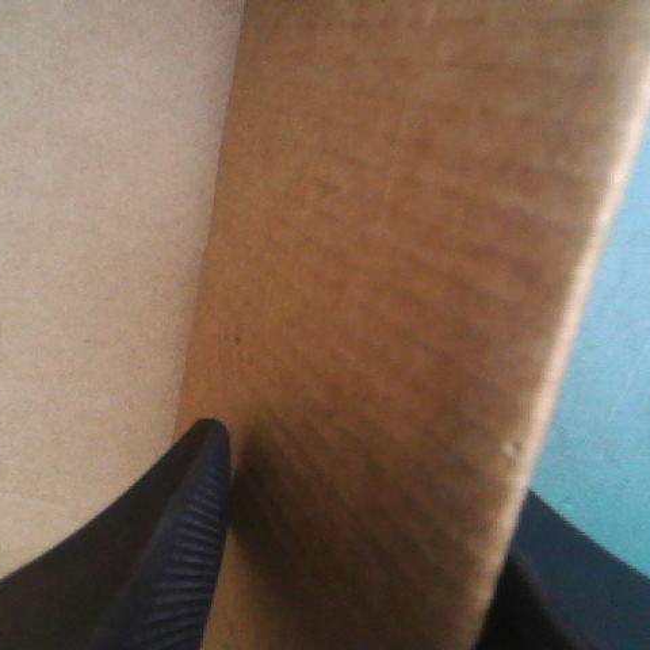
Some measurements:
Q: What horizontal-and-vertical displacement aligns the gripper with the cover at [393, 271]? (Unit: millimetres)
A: 8 right, 45 up
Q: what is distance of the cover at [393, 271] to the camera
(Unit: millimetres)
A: 87
